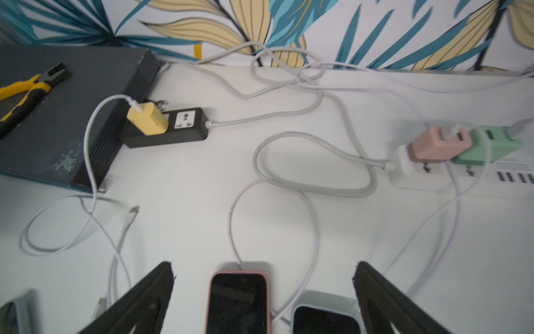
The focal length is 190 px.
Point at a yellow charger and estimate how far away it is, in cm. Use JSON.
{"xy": [149, 120], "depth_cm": 29.6}
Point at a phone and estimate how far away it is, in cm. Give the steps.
Pixel: (238, 303)
Edges: (208, 302), (269, 302)
Span in pixels = 269 - 208 = 61 px
Actual span ≈ 7.3 cm
Distance from the camera = focal length × actual span / span in pixels = 190 × 7.3 / 61 = 22.7 cm
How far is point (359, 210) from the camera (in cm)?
26.3
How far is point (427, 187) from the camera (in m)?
0.258
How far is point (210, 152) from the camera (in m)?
0.335
